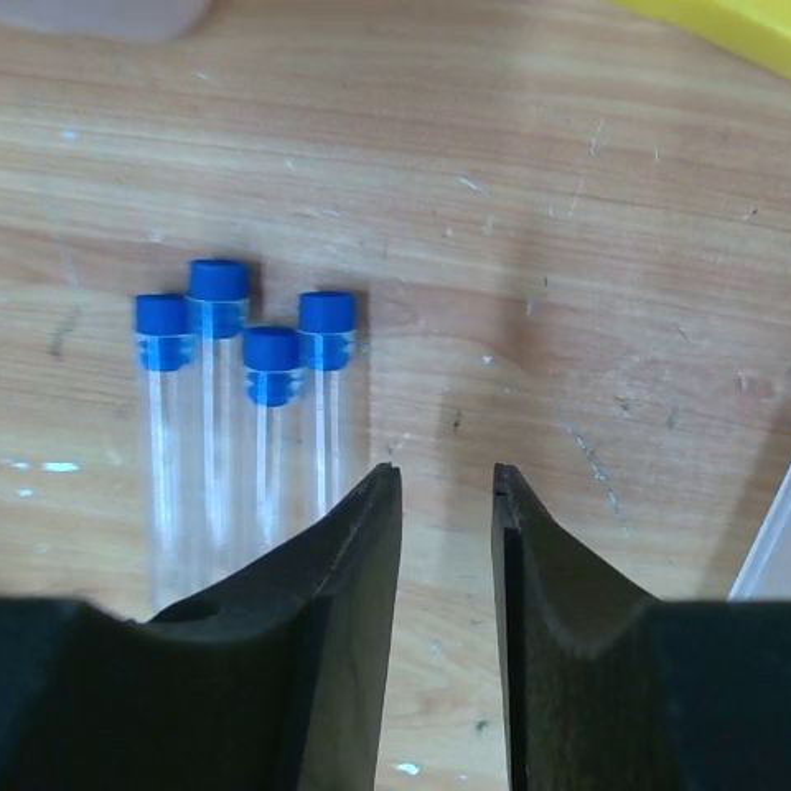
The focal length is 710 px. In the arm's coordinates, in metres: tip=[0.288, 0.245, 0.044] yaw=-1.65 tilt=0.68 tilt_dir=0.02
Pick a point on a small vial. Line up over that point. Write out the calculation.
Small vial: at (333, 399)
Spot straight below the gripper: (459, 449)
Gap right in the image ~ -0.030 m
Gap up in the image ~ 0.013 m
Image right, in the arm's axes = (cos(yaw), sin(yaw)) = (cos(-1.65), sin(-1.65)) = (-0.079, -0.997)
Image up, in the arm's axes = (-sin(yaw), cos(yaw)) = (0.997, -0.079)
Move = gap right * image right + gap up * image up = -0.030 * (-0.079, -0.997) + 0.013 * (0.997, -0.079) = (0.015, 0.029) m
Target = tip + move = (0.288, 0.245) + (0.015, 0.029) = (0.303, 0.274) m
Distance to move = sqrt(0.015**2 + 0.029**2) = 0.033 m
Lined up already (within 0.02 m)? 0.033 >= 0.02, so no
